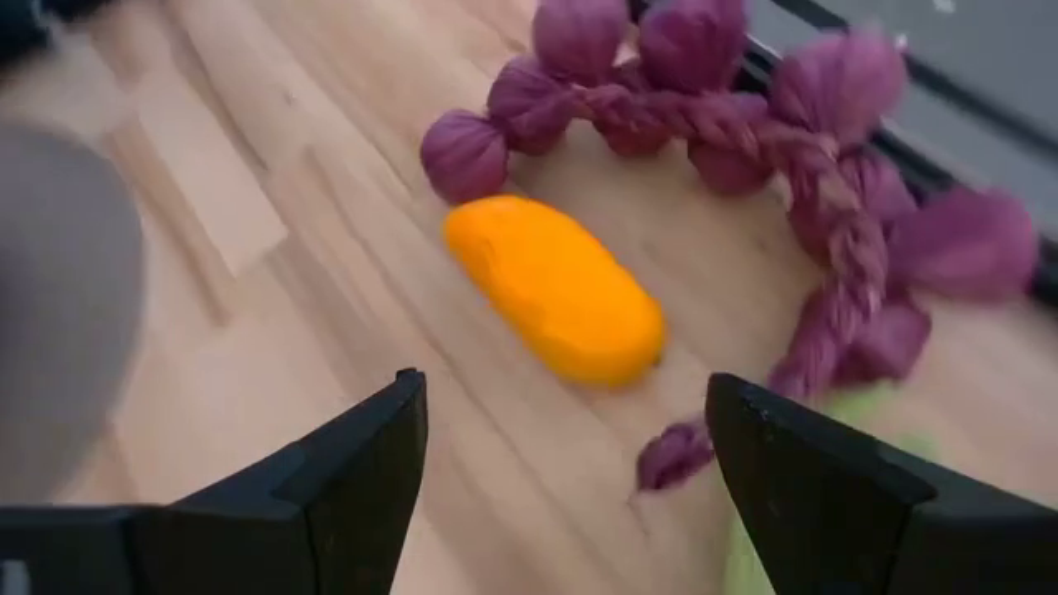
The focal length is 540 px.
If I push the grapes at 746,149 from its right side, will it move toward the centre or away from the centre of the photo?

toward the centre

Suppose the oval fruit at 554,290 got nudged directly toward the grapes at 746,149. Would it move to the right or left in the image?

right

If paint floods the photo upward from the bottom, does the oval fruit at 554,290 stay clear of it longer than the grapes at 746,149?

no

